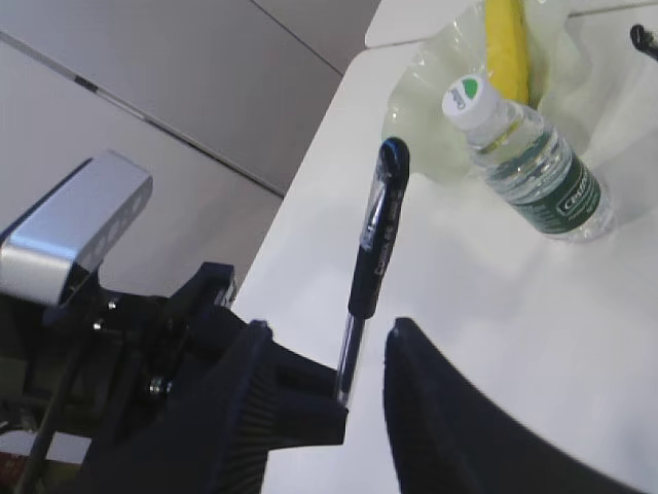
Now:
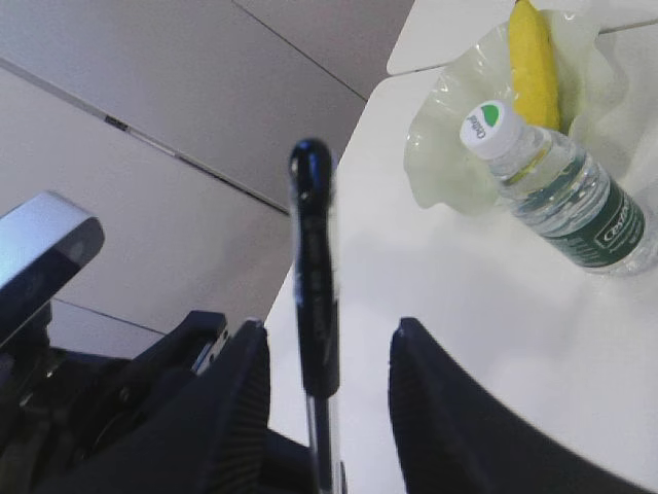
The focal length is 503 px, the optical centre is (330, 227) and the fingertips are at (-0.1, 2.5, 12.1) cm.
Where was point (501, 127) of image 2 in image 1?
[479, 99]
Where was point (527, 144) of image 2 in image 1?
[502, 117]
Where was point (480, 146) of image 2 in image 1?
[460, 117]
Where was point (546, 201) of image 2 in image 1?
[515, 170]
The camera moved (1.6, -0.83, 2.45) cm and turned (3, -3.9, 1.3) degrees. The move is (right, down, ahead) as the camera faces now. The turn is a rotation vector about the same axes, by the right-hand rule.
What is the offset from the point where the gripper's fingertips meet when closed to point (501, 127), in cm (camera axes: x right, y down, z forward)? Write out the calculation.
In image 1: (479, 99)
Lens distortion: small, but the point shifts too little to triangulate reliably
Depth ≈ 29.2 cm
Right of the camera = (x - centre x) * depth / focal length = (501 - 330) * 29.2 / 503 = 9.9 cm
Down from the camera = (y - centre y) * depth / focal length = (127 - 227) * 29.2 / 503 = -5.8 cm
From the fingertips = (right, down, depth) - fingertips = (9.9, -5.8, 29.2) - (-0.1, 2.5, 12.1) = (10.0, -8.3, 17.1) cm
Between the fingers? no
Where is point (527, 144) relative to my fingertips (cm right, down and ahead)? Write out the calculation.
In image 1: (502, 117)
Lens distortion: small
With the camera's turn undone = (502, 117) rotated by (-3, 3.9, -1.3) degrees = (537, 138)
Shift in x = 537 - 527 = 10 px
Pixels from centre = 537 - 330 = 207 px
Depth = (focal length * move right - pixels from centre * move ahead) / shift = (503 * 1.6 - 207 * 2.45) / 10 = (804.8 - 507.15) / 10 = 297.65 / 10 = 29.8 cm
Right of the camera = (x - centre x) * depth / focal length = (527 - 330) * 29.8 / 503 = 11.7 cm
Down from the camera = (y - centre y) * depth / focal length = (144 - 227) * 29.8 / 503 = -4.9 cm
From the fingertips = (right, down, depth) - fingertips = (11.7, -4.9, 29.8) - (-0.1, 2.5, 12.1) = (11.8, -7.4, 17.7) cm
Between the fingers? no
